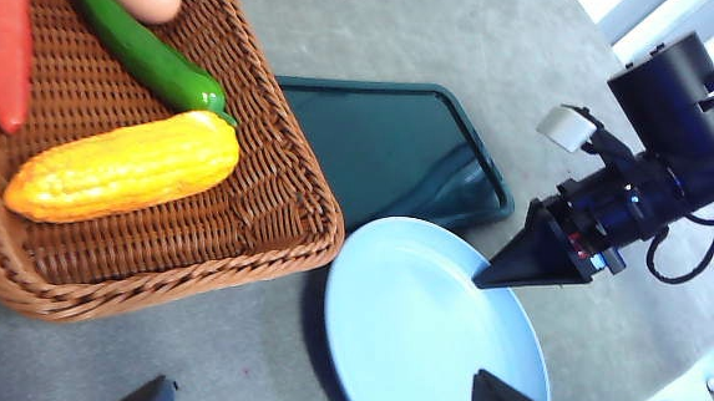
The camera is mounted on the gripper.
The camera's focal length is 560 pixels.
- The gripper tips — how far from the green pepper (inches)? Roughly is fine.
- Approx. 12 inches
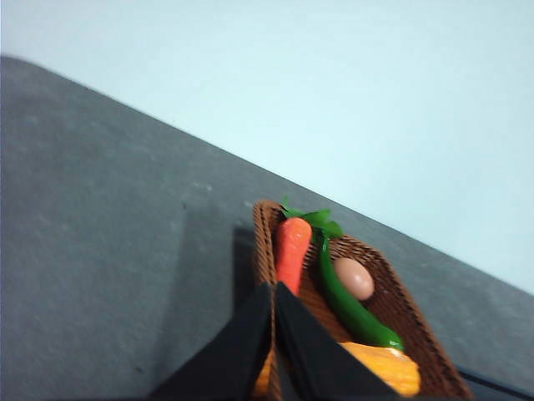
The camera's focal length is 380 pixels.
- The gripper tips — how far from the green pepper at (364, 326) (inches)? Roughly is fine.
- Approx. 12 inches
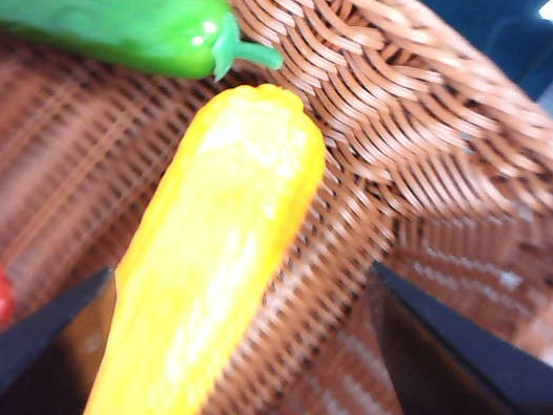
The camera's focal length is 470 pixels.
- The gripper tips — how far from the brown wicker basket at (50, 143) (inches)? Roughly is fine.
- Approx. 4 inches
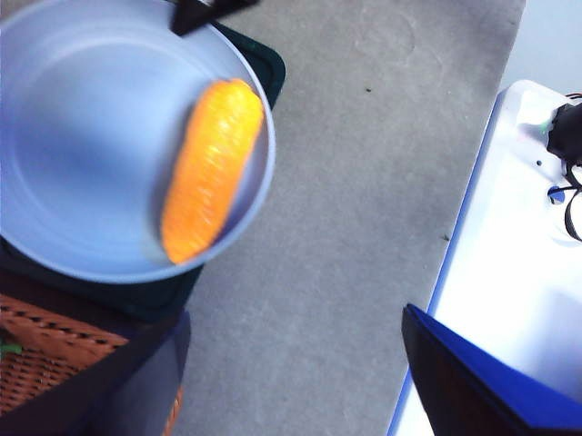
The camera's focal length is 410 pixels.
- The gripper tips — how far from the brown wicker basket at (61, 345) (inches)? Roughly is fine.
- Approx. 10 inches
